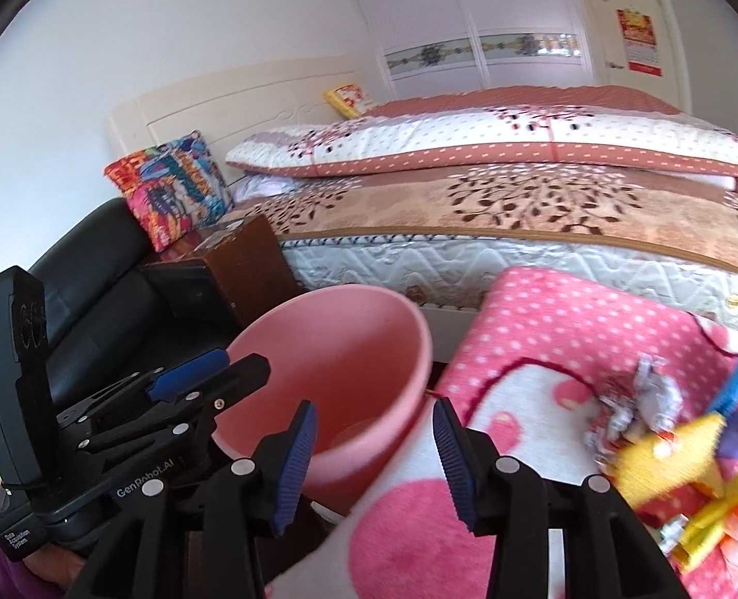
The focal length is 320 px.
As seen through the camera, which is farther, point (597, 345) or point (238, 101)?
point (238, 101)

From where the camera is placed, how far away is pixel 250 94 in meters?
1.182

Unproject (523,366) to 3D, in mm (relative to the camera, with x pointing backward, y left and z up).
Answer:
(-233, -126, -53)

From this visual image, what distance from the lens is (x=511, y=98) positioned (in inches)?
45.73

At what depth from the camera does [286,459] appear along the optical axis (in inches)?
3.19

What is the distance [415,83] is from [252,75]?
1.680 metres

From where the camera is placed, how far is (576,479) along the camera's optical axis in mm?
152

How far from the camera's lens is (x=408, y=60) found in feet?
7.093

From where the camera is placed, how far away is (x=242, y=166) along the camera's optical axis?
947 mm

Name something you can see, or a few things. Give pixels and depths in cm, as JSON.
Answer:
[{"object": "pink dotted blanket", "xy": [560, 318], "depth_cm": 25.5}]

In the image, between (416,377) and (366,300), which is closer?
(416,377)

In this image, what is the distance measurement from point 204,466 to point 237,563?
0.066 m

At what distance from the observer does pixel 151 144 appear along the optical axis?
839mm

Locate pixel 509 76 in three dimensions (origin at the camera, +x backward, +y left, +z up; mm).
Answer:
(-1878, -1086, 1819)

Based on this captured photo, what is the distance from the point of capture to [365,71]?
6.543ft

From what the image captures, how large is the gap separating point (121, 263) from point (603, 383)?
109.8 cm

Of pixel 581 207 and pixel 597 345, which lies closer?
pixel 597 345

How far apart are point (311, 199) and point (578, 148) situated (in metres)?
0.655
